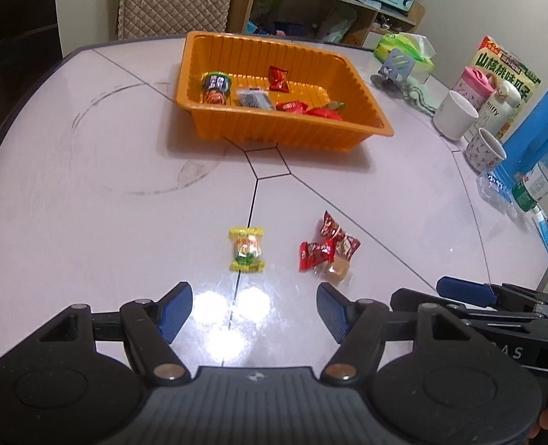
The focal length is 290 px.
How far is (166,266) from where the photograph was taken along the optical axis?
0.255 meters

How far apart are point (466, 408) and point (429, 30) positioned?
1.599m

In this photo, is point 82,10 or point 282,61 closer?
point 282,61

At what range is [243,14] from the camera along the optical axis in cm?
87.2

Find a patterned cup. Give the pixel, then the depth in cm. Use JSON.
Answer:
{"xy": [485, 151], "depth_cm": 46.5}

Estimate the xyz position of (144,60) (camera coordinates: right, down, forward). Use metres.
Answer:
(-0.219, -0.281, 0.413)

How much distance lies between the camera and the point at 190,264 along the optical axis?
10.36 inches

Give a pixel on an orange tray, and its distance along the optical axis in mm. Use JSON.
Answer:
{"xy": [342, 141], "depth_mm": 380}

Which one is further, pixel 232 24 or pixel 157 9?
pixel 232 24

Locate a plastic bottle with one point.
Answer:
[542, 176]

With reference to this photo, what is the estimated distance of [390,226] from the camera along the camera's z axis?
358 millimetres

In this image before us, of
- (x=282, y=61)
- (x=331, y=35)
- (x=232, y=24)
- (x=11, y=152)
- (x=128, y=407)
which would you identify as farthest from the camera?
(x=331, y=35)

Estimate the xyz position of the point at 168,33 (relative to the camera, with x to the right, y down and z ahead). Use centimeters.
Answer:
(-40.3, -74.0, 91.8)

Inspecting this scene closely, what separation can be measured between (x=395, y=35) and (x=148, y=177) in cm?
72.4

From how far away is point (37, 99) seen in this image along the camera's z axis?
311 millimetres

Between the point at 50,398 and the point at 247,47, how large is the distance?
485 millimetres

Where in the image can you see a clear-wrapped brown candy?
(334, 270)

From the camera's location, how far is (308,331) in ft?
0.855

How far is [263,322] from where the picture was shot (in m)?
0.254

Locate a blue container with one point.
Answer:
(538, 133)

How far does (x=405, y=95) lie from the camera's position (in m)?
0.568

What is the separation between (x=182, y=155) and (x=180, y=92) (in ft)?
0.249

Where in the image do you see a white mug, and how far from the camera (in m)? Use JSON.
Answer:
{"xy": [456, 115], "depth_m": 0.490}
